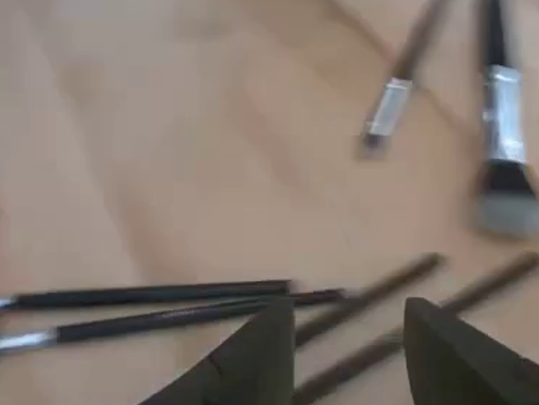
Edge to edge, how wide is the silver ferrule located at 503,112 in m? Just the number.
Answer: 0.014
Find the depth of the silver ferrule located at 503,112. Measure in m. Just the number.
Answer: 0.185
